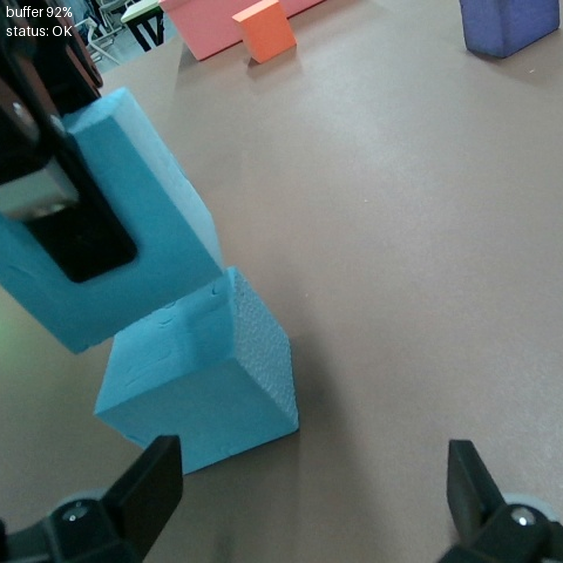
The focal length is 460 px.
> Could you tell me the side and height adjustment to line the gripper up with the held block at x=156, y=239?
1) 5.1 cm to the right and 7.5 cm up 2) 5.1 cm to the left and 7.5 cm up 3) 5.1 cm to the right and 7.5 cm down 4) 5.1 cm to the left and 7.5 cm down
2)
